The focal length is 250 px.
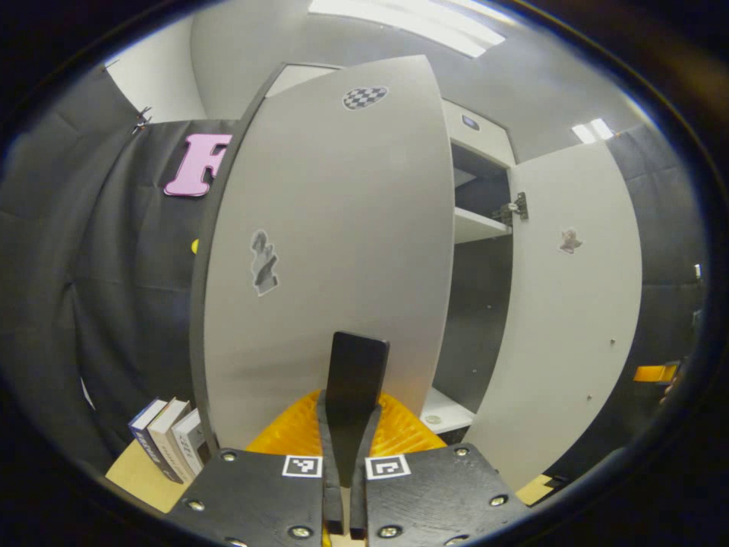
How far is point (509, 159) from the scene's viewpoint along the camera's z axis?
0.308m

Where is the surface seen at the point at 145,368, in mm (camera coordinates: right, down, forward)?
(-483, 242, 333)

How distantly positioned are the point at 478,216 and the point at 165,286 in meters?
0.574

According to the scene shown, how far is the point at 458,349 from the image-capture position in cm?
37.5

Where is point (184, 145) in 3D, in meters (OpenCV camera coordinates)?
(-0.426, -0.362, 0.388)

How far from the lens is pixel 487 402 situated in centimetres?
28.4

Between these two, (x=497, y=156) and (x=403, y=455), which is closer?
(x=403, y=455)

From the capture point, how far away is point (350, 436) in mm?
95

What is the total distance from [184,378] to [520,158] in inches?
32.49

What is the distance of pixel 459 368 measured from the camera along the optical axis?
357mm

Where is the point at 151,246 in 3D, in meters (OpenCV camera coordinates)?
(-0.447, -0.069, 0.364)

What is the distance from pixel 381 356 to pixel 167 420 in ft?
0.912

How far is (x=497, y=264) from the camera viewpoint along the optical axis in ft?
1.094

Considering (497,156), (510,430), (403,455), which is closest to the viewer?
(403,455)

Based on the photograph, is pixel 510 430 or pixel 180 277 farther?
pixel 180 277

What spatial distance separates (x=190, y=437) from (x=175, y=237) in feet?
1.388

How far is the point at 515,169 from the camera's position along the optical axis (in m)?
0.290

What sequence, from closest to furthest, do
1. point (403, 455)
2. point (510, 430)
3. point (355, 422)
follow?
point (403, 455) < point (355, 422) < point (510, 430)

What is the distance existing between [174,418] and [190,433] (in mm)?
30

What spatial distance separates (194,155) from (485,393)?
78.2 cm

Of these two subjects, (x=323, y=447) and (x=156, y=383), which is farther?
(x=156, y=383)

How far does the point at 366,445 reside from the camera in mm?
78

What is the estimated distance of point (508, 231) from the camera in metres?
0.315
